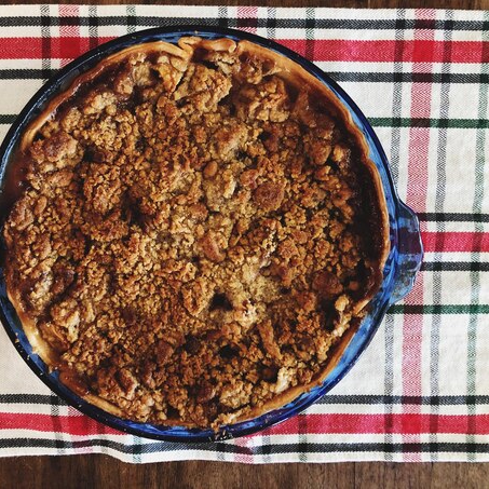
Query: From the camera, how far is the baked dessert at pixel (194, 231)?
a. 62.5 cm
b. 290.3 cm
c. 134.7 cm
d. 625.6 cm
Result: a
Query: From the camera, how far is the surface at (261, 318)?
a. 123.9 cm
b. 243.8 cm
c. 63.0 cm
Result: c
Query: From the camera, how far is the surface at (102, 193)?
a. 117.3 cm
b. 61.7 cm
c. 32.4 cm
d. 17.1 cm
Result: b
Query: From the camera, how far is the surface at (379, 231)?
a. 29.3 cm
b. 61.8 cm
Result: b
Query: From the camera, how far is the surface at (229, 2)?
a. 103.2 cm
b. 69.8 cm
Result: b
